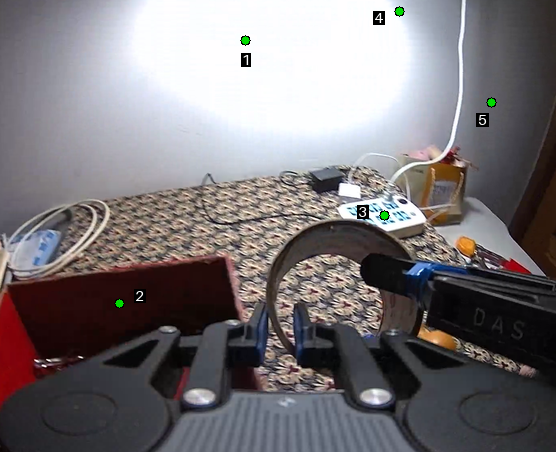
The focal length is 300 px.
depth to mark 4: 53 cm.
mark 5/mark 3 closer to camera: Mark 3.
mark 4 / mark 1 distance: 38 cm.
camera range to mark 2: 30 cm.
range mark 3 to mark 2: 46 cm.
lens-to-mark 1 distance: 52 cm.
